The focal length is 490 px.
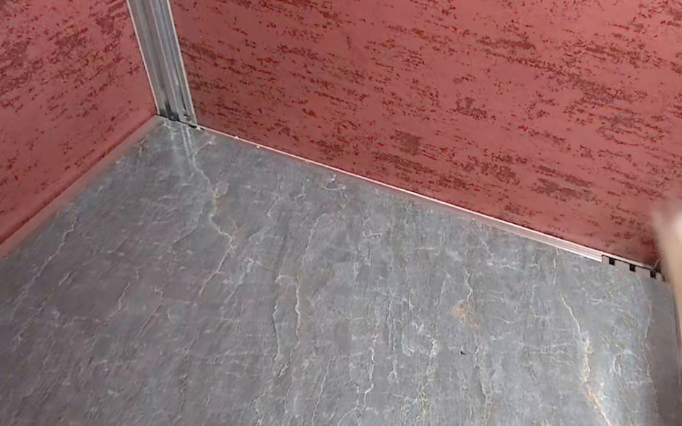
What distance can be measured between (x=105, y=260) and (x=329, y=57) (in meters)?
0.332

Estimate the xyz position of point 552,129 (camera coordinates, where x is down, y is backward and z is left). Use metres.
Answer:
(-0.099, -0.579, -0.264)

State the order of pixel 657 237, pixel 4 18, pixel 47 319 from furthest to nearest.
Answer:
pixel 657 237 → pixel 4 18 → pixel 47 319

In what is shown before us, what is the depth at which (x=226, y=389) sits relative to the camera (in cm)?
46.8

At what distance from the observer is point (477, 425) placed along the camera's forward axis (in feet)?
1.422

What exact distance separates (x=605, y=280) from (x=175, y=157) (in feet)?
1.840

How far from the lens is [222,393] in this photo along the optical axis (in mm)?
466

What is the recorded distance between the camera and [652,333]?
0.500 meters

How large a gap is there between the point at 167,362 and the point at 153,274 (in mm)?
102

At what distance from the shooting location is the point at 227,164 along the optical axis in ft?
2.241

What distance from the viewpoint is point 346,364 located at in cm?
48.1

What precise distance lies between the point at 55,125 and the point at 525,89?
0.530 m

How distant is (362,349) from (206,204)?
25.9cm

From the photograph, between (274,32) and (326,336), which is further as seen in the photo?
(274,32)

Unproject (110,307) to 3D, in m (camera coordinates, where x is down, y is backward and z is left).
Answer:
(0.088, -0.532, 0.211)

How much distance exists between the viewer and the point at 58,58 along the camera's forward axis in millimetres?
628

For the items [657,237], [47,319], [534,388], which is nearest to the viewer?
[534,388]

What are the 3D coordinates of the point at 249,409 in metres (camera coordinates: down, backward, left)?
(0.165, -0.454, 0.077)

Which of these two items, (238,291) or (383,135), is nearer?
(238,291)

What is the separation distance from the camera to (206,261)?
572 mm

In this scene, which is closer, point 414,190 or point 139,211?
point 139,211

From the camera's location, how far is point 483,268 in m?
0.568

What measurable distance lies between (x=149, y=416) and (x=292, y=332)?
0.134 meters
